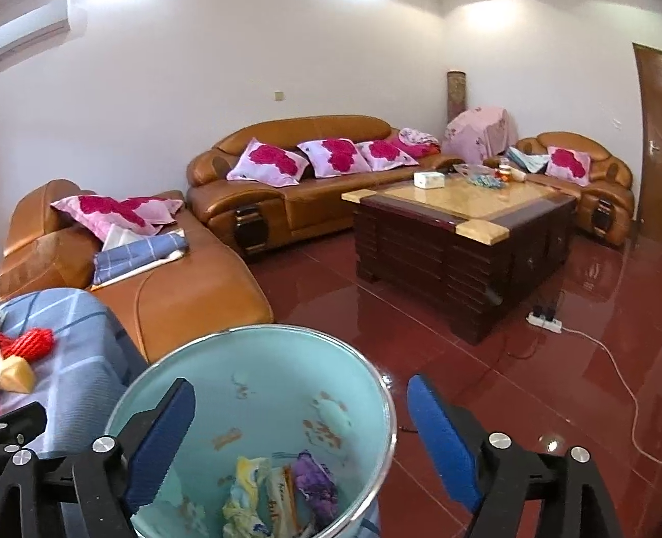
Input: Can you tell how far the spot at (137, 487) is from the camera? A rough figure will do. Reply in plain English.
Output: About 5 cm from the camera.
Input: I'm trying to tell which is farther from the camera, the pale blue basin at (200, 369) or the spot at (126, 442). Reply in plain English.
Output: The pale blue basin at (200, 369) is more distant.
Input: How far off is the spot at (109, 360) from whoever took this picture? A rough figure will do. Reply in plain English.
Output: The camera is 24 cm from the spot at (109, 360).
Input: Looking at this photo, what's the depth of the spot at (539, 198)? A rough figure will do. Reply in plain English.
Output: Somewhere near 136 cm.
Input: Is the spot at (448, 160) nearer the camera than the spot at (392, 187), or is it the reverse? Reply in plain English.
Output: The spot at (392, 187) is the nearer one.
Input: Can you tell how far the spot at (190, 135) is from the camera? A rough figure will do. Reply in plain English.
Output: 230 cm, roughly.
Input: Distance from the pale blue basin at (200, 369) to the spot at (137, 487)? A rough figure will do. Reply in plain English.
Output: Around 24 cm, point to point.
